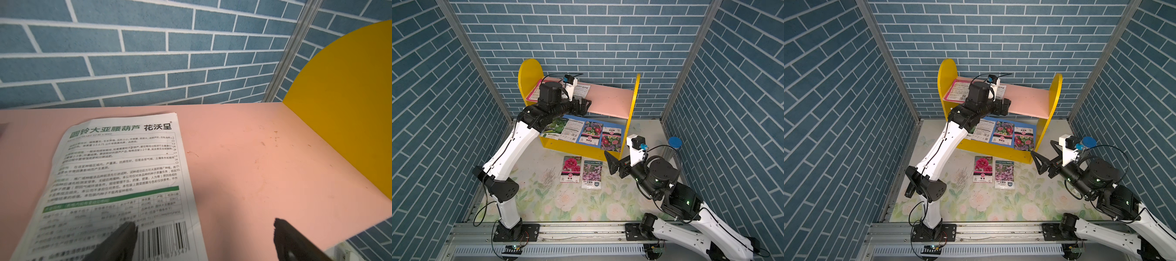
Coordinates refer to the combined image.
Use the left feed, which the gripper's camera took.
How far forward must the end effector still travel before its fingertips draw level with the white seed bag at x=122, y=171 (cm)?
4.3 centimetres.
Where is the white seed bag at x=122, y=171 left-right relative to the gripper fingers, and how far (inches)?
From here, 2.9 inches to the left.
